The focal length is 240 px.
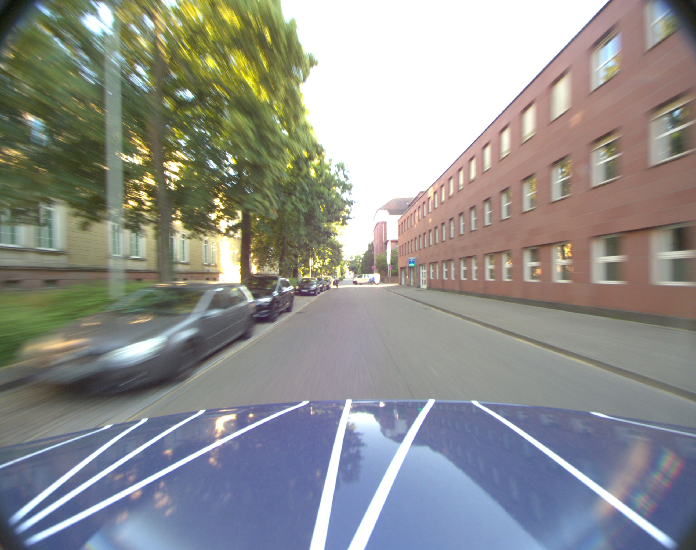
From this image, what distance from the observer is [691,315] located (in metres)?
5.61

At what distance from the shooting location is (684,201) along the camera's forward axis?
5634 millimetres

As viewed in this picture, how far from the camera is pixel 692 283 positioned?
5.50m

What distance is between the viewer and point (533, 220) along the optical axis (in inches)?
398

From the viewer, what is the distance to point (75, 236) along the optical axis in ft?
53.9

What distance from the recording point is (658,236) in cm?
625

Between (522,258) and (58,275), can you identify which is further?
(58,275)

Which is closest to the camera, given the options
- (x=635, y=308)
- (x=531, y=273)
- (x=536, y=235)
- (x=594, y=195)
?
(x=635, y=308)

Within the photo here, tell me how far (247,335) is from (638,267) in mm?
10601

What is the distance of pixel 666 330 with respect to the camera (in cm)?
598

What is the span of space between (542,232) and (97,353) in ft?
42.5

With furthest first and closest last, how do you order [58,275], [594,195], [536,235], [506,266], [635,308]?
[58,275] > [506,266] > [536,235] > [594,195] > [635,308]

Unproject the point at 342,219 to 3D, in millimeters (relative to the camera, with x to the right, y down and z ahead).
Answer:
(-387, -3148, 13250)

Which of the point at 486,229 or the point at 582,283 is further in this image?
the point at 486,229

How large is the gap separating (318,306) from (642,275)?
41.1 ft

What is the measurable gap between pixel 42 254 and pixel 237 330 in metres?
18.5

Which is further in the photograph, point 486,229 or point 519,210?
point 486,229

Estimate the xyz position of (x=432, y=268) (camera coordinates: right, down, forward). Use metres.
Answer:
(7.68, -0.85, 22.69)

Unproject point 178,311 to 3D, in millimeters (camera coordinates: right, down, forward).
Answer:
(-3656, 723, 5217)

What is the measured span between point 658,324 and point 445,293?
13.0 metres

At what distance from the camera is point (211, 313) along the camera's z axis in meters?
4.70

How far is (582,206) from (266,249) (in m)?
26.6

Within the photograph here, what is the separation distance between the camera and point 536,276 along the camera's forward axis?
35.4 feet
